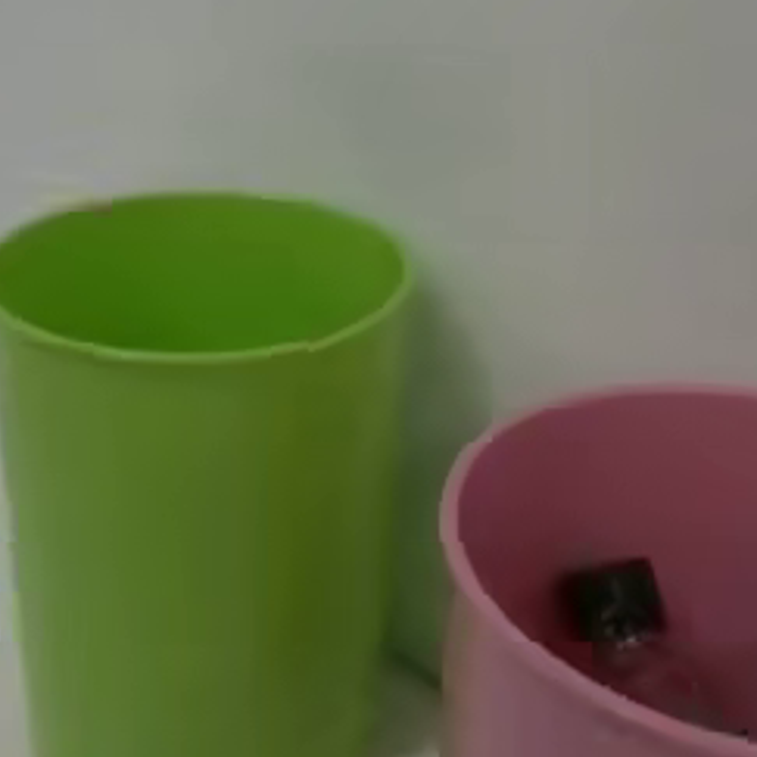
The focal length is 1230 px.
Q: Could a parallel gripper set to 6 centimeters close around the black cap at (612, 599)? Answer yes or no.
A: Yes
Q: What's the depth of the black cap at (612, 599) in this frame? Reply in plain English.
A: The black cap at (612, 599) sits 38.7 centimeters from the camera.
